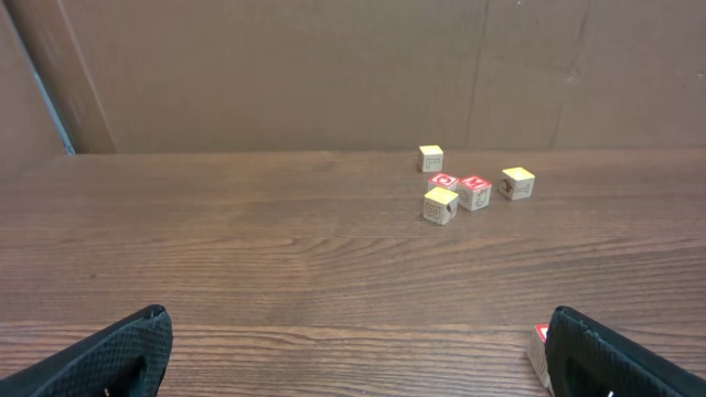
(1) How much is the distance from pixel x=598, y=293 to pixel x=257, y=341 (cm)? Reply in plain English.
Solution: A string stretched from pixel x=598, y=293 to pixel x=257, y=341 would measure 30.3 cm.
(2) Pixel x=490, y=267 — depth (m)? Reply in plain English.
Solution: Along the camera's viewing axis, pixel x=490, y=267 is 0.357 m out.
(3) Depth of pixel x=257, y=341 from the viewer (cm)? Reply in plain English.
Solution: The estimated depth of pixel x=257, y=341 from the camera is 28.8 cm.
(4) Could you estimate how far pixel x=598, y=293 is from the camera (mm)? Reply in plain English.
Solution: The camera is separated from pixel x=598, y=293 by 323 mm.
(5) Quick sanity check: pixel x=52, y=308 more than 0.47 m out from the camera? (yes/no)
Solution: No
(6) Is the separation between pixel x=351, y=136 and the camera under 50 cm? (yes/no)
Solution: No
